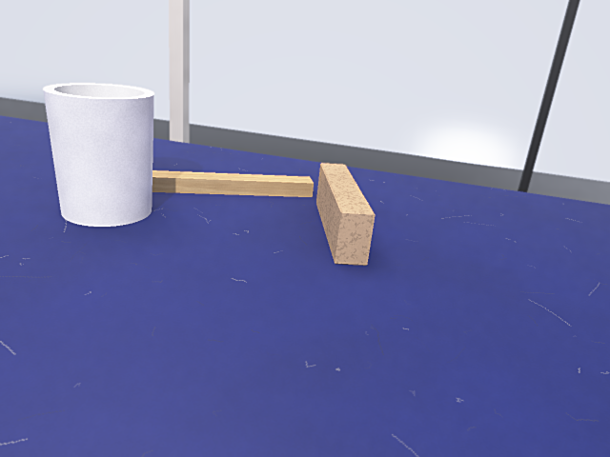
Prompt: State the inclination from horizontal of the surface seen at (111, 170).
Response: around 88°

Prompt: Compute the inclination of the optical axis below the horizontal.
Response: around 22°

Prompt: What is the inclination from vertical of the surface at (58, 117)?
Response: around 2°

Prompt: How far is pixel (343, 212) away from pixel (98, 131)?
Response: around 12.5 centimetres

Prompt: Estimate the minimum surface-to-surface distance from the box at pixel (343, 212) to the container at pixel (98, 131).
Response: around 9.8 centimetres

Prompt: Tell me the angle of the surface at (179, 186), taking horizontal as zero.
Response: around 90°

